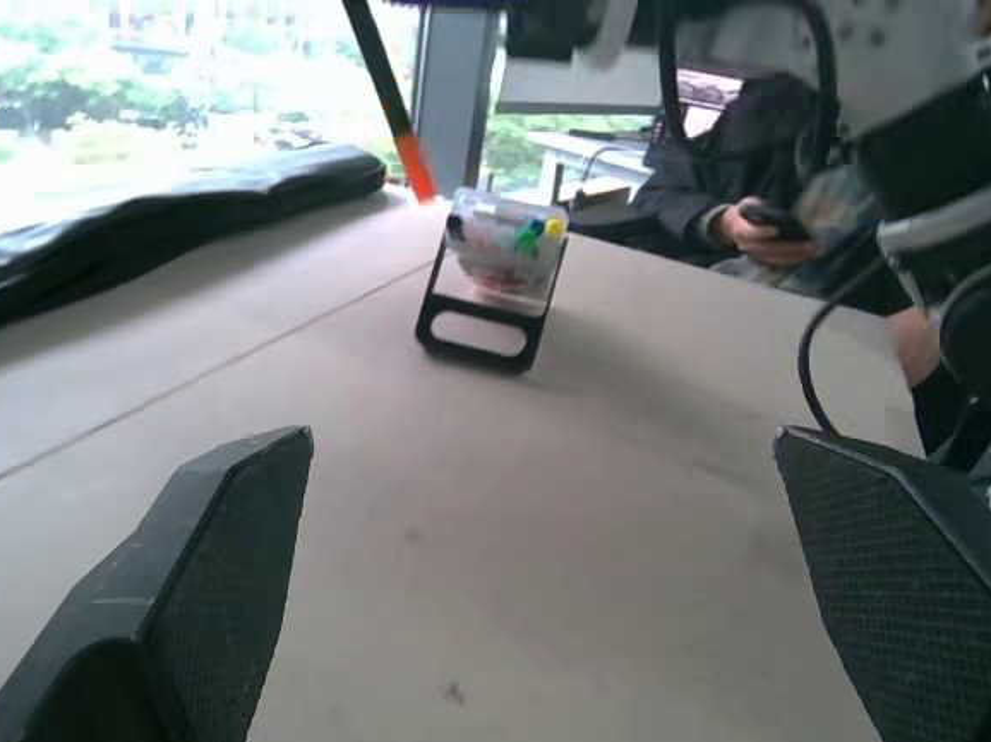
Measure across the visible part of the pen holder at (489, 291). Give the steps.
Physical size ≈ 9.7 cm
Edge pixels: (470, 362), (515, 202)
Apparent size = √((515 − 470)² + (362 − 202)²) = 166 px
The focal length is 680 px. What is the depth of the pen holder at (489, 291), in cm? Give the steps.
Distance = focal length × physical size / apparent size = 680 × 9.7 / 166 = 39.7 cm
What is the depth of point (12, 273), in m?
0.36
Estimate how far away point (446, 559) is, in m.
0.24
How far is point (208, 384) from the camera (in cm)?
33.8
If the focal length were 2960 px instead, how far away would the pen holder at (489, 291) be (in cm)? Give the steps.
Distance = focal length × physical size / apparent size = 2960 × 9.7 / 166 = 173.0 cm
